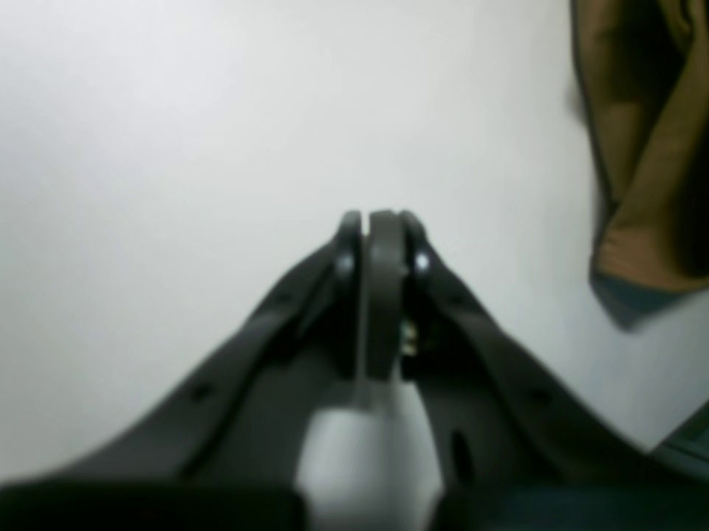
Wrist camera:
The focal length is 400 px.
Would you say point (585, 258) or point (417, 268) is farther from the camera?
That's point (585, 258).
what depth is point (442, 310) at
Roughly is fine.
That's 83 mm.
checking depth order, point (622, 182) or point (230, 380) nearer the camera?
That would be point (230, 380).
Could you estimate how far point (605, 161) is from the camera? Roughly is fine.
The camera is 170 mm from point (605, 161).
Kindly provide the distance between point (605, 161) and point (622, 182). Roughly is fine.
Somewhere around 12 mm.
Find the depth of point (58, 178). Roughly is fine.
Point (58, 178) sits about 102 mm away.
From point (585, 258), how far is point (417, 268)? Roughly is fine.
Looks like 116 mm.
